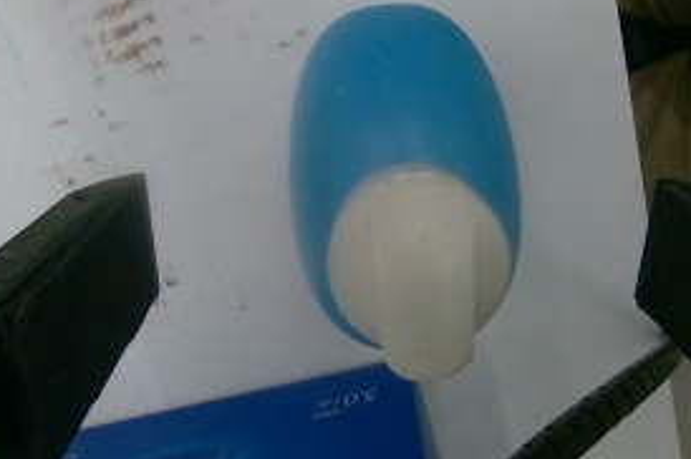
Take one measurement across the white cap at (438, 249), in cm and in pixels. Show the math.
True size ≈ 3.0 cm
Edges: (358, 329), (483, 205)
Size in the image = sqrt((483 - 358)^2 + (329 - 205)^2) = 176 px
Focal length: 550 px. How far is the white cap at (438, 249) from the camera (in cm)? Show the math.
Depth = focal length * true size / size in the image = 550 * 3.0 / 176 = 9.4 cm
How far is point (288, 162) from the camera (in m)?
0.285
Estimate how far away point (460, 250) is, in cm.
8.7
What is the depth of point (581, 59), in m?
0.268
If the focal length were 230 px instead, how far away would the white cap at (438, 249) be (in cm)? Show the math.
Depth = focal length * true size / size in the image = 230 * 3.0 / 176 = 3.9 cm
